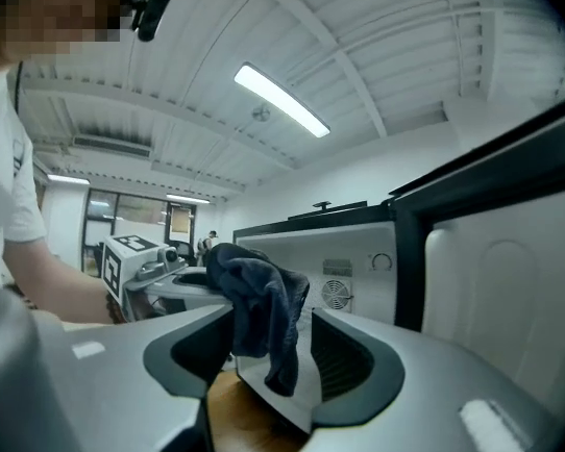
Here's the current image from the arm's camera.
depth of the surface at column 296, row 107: 52.7 inches
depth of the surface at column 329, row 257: 17.4 inches
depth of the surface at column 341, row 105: 64.5 inches
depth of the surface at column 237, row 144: 89.6 inches
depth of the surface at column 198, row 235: 164.2 inches
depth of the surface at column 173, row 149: 95.1 inches
